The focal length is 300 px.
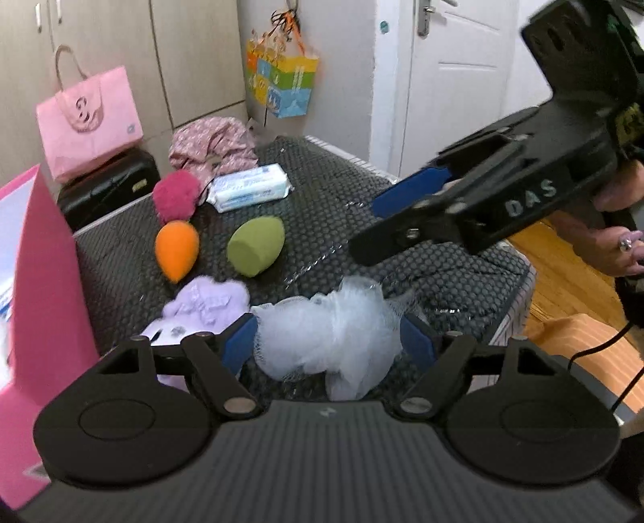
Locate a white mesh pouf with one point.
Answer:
[334, 334]

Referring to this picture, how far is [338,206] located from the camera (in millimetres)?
316

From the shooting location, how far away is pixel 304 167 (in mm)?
380

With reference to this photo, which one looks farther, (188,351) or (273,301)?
(273,301)

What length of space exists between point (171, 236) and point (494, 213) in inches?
9.30

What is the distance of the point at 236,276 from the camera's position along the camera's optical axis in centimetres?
24.8

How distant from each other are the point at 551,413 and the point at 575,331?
59.3 centimetres

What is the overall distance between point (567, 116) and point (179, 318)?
9.91 inches

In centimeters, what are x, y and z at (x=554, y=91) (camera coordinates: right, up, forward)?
(14.9, 10.2, 13.2)

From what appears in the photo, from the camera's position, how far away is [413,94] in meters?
0.792

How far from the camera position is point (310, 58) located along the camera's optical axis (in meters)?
0.740

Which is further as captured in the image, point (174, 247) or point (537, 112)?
point (174, 247)

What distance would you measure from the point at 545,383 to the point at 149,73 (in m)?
1.165

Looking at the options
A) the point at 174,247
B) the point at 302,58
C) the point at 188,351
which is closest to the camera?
the point at 188,351

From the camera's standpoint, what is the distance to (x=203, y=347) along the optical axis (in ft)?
0.291

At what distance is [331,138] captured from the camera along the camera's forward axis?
0.920 meters

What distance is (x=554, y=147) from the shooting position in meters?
0.087

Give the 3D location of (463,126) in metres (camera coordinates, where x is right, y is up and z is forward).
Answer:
(0.561, 0.496, 1.065)
